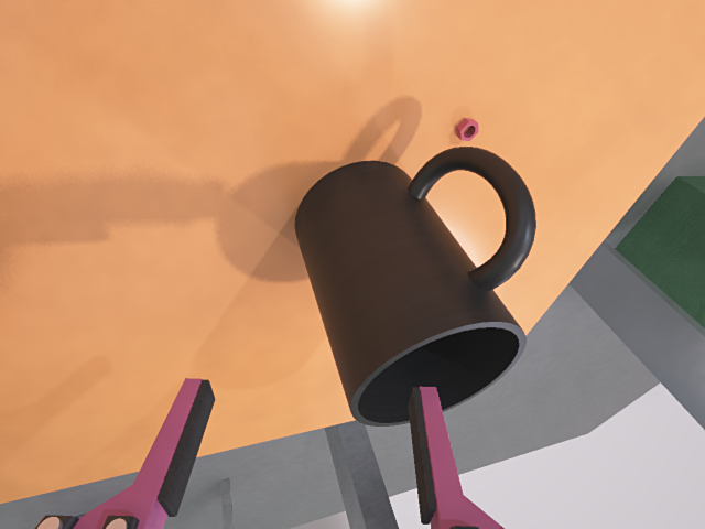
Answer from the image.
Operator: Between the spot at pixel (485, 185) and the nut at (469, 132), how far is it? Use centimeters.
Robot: 4.4 cm
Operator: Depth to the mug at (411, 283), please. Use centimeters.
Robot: 13.5 cm
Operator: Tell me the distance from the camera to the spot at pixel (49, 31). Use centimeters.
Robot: 12.1 cm
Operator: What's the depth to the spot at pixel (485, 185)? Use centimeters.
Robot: 22.8 cm
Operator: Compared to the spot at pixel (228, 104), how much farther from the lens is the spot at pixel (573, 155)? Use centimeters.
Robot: 8.1 cm
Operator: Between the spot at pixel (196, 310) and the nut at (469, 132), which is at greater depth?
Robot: the spot at pixel (196, 310)
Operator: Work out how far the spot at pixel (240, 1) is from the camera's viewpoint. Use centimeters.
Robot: 13.0 cm
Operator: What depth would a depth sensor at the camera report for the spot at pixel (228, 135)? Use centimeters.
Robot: 16.1 cm
